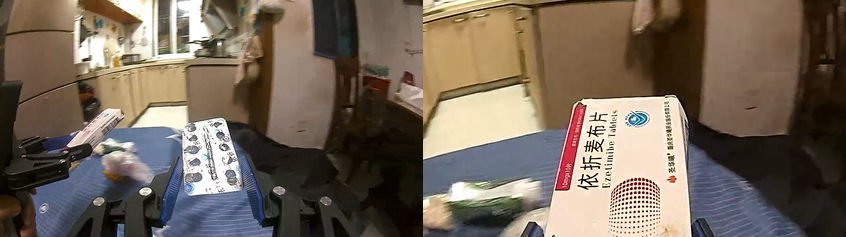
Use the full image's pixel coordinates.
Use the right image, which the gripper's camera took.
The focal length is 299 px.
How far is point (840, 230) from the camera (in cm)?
70.5
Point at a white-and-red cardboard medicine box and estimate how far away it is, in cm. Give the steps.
Location: (621, 218)
Opposite edges: (547, 219), (691, 221)
Apparent size = sqrt((691 - 547)^2 + (221 - 219)^2) = 144 px
Physical size ≈ 5.8 cm
Depth = focal length * physical size / apparent size = 299 * 5.8 / 144 = 12.0 cm
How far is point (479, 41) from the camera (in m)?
2.264
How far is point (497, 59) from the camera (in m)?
2.403
